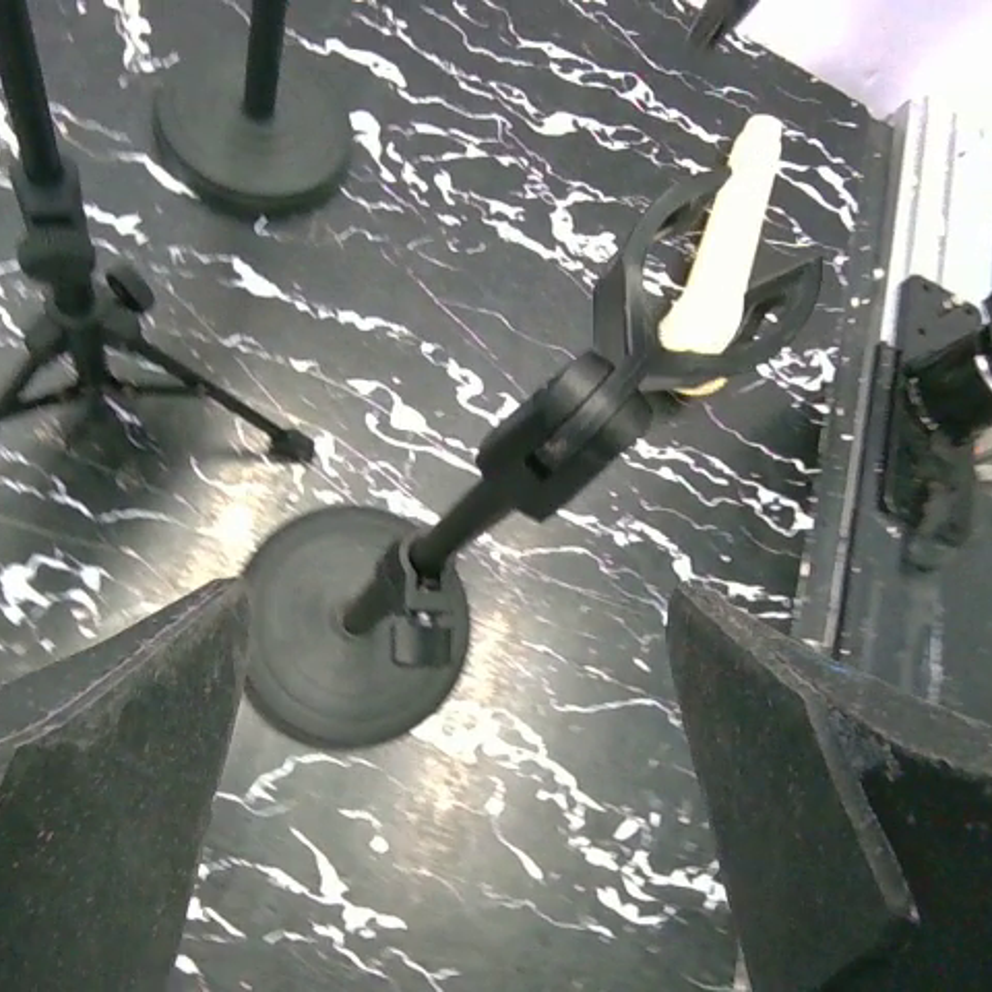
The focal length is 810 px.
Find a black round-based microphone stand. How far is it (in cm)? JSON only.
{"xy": [257, 135], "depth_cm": 43.8}
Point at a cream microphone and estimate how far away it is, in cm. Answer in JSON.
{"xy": [701, 321], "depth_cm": 46.6}
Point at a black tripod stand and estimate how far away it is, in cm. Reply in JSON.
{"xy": [85, 319], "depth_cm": 30.7}
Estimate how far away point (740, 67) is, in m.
0.611
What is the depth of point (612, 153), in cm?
54.1
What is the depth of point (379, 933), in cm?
35.5
